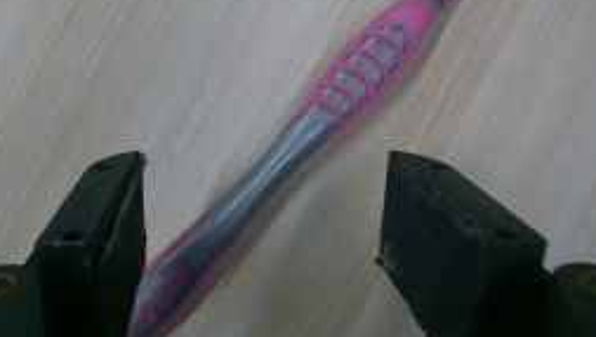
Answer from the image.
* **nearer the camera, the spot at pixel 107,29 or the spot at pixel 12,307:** the spot at pixel 12,307
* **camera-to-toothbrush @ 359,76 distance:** 5 inches
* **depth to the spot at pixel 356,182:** 5 inches
